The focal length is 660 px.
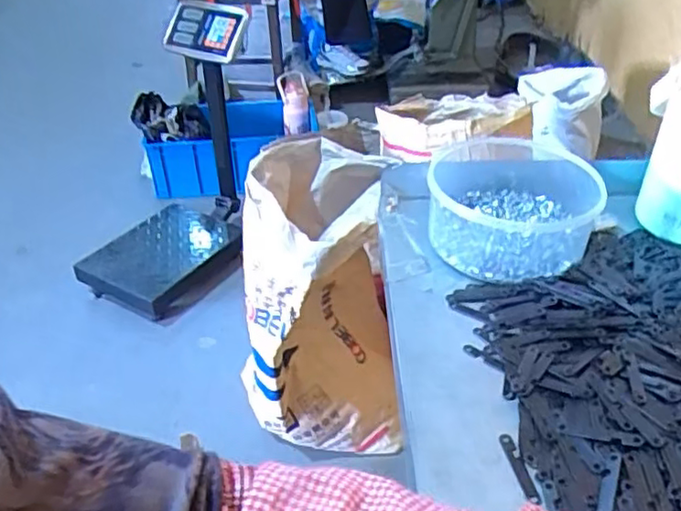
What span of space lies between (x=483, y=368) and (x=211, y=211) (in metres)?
1.658

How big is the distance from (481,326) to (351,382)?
35.18 inches

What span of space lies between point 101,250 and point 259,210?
903 mm

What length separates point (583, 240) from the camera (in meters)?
0.597

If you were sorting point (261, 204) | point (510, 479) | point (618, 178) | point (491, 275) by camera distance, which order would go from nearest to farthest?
point (510, 479), point (491, 275), point (618, 178), point (261, 204)

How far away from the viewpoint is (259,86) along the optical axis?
2.716 m

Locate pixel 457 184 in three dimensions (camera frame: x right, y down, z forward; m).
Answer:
(0.117, -0.071, 0.658)

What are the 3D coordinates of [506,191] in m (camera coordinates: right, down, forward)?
(0.163, -0.063, 0.646)

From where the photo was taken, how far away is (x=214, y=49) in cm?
162.9

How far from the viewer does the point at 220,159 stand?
7.064ft

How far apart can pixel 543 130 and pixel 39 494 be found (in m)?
2.212

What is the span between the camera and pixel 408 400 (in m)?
0.458

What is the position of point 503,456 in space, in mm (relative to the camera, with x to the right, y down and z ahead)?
(105, 129, 421)

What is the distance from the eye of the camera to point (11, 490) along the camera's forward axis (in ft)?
0.809

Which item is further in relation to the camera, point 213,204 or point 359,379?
point 213,204

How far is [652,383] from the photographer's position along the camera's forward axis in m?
0.447

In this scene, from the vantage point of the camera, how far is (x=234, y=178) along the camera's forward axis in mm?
2107

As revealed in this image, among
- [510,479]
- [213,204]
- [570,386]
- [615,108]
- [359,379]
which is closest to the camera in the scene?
[510,479]

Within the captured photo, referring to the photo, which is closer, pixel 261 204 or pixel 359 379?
pixel 261 204

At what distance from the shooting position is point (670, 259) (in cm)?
57.8

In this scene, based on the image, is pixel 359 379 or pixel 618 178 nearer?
pixel 618 178

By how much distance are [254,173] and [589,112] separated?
54.71 inches

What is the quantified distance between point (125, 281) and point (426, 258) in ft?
4.349
